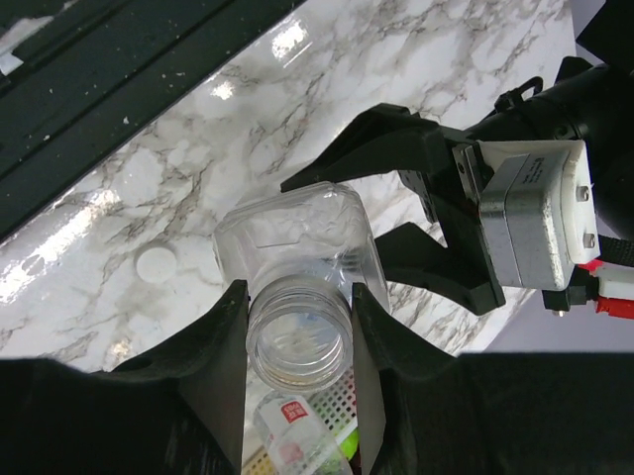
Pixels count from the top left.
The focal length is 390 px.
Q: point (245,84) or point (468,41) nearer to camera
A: That's point (245,84).
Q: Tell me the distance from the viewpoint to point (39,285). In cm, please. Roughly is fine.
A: Looks like 34 cm.
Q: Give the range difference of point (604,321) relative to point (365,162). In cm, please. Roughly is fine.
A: 50 cm behind.
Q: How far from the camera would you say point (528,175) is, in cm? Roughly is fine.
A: About 14 cm from the camera.
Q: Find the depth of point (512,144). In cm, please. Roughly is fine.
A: The depth is 17 cm.
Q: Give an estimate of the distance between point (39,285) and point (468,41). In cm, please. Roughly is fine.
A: About 56 cm.
